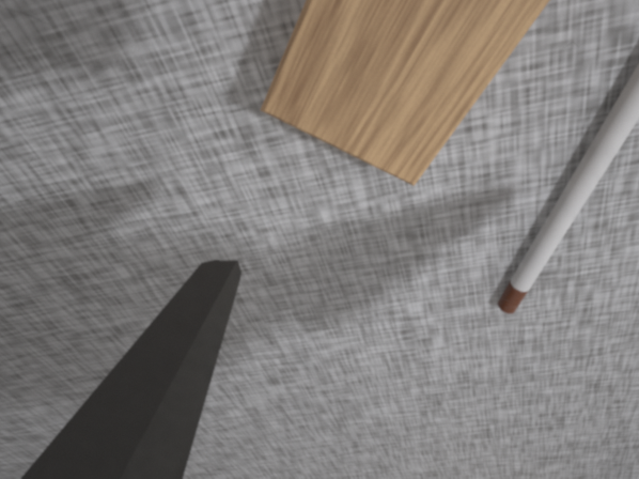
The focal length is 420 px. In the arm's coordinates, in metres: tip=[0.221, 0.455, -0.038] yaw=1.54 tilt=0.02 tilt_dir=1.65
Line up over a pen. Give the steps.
Pen: at (620, 123)
Where the gripper would land: (455, 132)
Offset right in the picture ≈ 0.045 m
Offset up in the picture ≈ 0.006 m
Picture right, in the arm's axes = (cos(yaw), sin(yaw)) = (cos(1.54), sin(1.54)) = (0.031, 1.000)
Picture up, in the arm's axes = (-sin(yaw), cos(yaw)) = (-1.000, 0.031)
Move = offset right × picture right + offset up × picture up = 0.045 × (0.031, 1.000) + 0.006 × (-1.000, 0.031) = (-0.005, 0.045) m
New position = tip + move = (0.221, 0.455) + (-0.005, 0.045) = (0.216, 0.500) m
Length of the move = √((-0.005)² + 0.045²) = 0.045 m
Lined up before the move (within 0.02 m)? 0.045 ≥ 0.02, so no
